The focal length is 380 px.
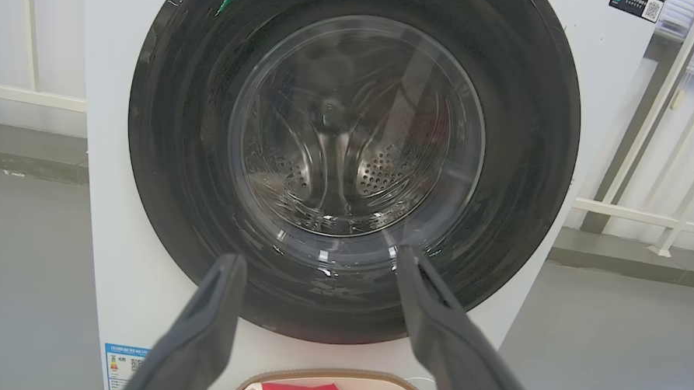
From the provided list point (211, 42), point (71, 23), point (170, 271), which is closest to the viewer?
point (211, 42)

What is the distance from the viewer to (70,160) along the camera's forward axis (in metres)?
0.989

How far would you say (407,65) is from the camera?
401mm

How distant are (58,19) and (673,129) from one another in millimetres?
1724

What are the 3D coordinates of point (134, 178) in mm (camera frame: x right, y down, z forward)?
(-231, -18, 401)

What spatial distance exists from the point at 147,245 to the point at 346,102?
28.6cm

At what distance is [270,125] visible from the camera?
42.8 cm

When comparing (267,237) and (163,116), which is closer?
(163,116)

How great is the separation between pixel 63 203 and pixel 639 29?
1166mm

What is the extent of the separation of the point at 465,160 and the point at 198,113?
0.297 metres

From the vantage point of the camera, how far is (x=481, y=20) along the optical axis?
357 mm

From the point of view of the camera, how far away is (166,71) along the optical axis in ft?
1.099

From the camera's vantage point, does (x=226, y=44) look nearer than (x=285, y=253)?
Yes

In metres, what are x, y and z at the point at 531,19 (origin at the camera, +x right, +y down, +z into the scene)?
(0.171, -0.163, 0.353)

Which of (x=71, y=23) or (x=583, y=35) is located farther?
(x=71, y=23)

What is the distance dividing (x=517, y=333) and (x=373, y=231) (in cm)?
61.5

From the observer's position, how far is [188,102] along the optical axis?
1.184 ft

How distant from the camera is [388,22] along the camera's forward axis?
1.207 ft

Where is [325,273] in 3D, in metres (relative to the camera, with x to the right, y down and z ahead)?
(-0.027, 0.097, 0.471)

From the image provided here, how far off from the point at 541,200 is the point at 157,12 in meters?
0.439

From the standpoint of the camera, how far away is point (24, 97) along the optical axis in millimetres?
978

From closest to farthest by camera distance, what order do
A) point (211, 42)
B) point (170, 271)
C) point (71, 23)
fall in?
1. point (211, 42)
2. point (170, 271)
3. point (71, 23)

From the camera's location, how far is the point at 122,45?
35.5cm
